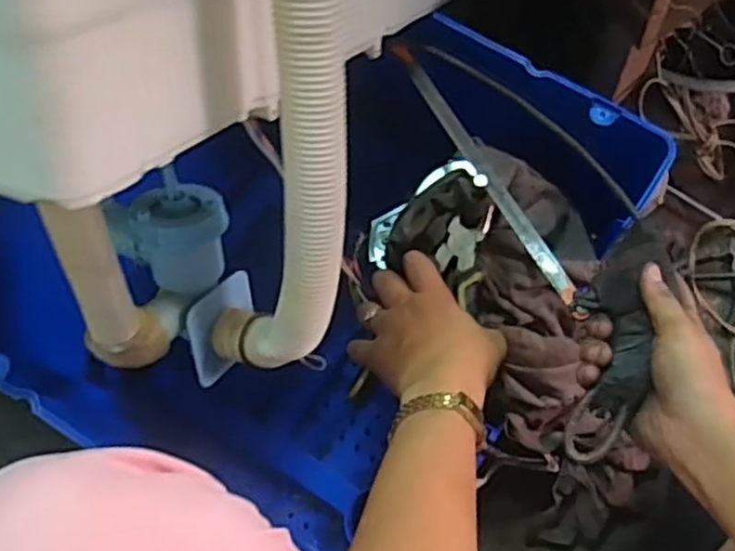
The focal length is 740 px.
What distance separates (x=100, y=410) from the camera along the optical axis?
2.139 feet

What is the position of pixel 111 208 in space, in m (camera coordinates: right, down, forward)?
(-0.153, -0.041, 0.476)

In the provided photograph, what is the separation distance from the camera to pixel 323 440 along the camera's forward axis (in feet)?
2.310

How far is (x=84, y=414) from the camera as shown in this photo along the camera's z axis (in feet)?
2.102

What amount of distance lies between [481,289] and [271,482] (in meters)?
0.279

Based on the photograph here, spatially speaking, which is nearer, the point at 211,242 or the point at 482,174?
the point at 211,242

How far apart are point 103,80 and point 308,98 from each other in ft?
0.292

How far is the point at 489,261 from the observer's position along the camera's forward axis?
576 mm

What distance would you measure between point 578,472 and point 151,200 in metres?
0.431

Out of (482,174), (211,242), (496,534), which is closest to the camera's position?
(211,242)

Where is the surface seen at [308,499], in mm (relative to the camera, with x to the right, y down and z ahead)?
(-51, 208, 698)

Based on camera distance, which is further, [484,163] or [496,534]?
[496,534]

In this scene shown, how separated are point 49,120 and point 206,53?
3.52 inches

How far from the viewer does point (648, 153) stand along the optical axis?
561mm

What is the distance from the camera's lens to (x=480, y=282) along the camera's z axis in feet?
1.878

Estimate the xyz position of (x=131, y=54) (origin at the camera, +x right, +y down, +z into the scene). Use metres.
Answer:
(-0.099, -0.096, 0.335)

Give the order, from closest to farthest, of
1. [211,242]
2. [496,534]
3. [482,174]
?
[211,242], [482,174], [496,534]

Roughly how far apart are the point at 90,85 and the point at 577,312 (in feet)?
1.038

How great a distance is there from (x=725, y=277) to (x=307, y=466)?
468 millimetres

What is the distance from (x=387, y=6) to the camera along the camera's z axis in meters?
0.532

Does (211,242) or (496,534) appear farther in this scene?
(496,534)

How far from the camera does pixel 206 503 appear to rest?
354mm

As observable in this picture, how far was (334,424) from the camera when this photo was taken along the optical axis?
0.710 m
